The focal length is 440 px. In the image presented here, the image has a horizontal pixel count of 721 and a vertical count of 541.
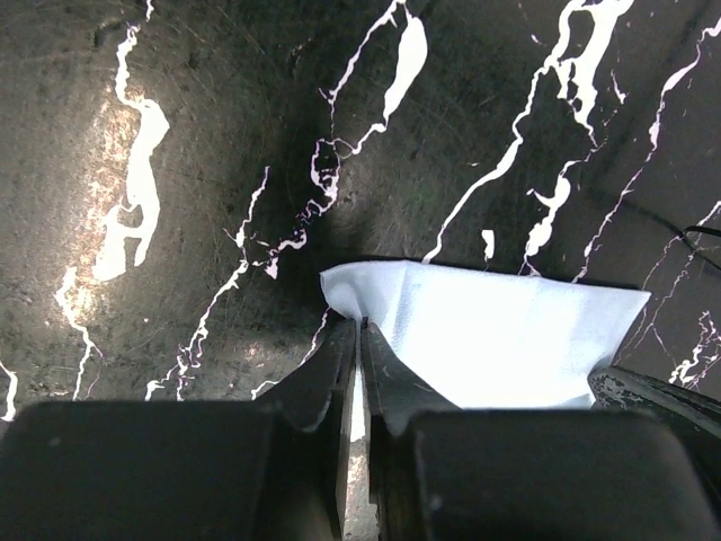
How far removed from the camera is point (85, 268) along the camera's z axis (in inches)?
4.85

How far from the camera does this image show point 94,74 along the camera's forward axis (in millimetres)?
106

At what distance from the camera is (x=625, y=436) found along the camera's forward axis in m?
0.033

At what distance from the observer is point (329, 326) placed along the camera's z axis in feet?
0.490

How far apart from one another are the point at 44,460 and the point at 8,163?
110mm

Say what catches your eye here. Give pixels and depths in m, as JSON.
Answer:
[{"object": "pale blue cloth", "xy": [507, 338], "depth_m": 0.168}]

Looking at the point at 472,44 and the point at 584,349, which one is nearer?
the point at 472,44

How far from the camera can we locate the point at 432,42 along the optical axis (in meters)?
0.121

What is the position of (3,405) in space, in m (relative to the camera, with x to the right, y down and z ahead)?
(-0.110, 0.040, 0.133)

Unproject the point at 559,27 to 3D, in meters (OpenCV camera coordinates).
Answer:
(0.058, -0.072, 0.127)

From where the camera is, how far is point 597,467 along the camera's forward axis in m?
0.031

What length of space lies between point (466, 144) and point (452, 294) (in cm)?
5.1

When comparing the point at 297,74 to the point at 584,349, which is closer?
the point at 297,74

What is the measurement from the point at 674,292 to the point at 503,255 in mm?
87

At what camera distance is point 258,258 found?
0.134 metres

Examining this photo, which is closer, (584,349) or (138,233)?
(138,233)

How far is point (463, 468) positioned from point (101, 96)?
0.118 m

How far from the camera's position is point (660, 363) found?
19.7cm
